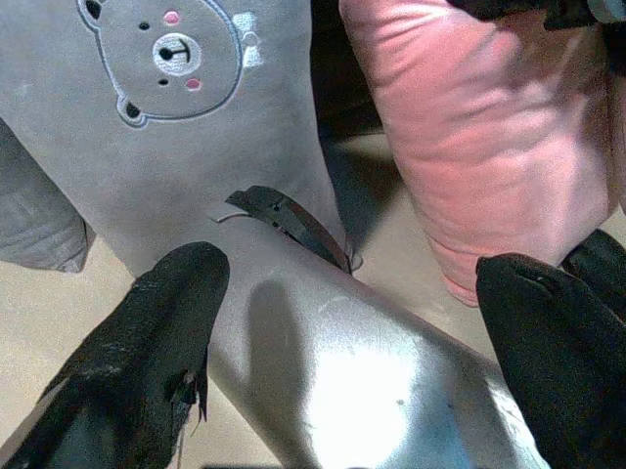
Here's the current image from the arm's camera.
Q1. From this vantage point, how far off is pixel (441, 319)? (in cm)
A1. Depth: 47.2 centimetres.

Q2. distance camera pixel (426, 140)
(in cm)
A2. 35.0 centimetres from the camera.

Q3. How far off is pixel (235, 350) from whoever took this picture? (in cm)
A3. Approximately 13.8 centimetres.

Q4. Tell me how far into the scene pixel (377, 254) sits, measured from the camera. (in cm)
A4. Roughly 50.8 centimetres from the viewpoint.

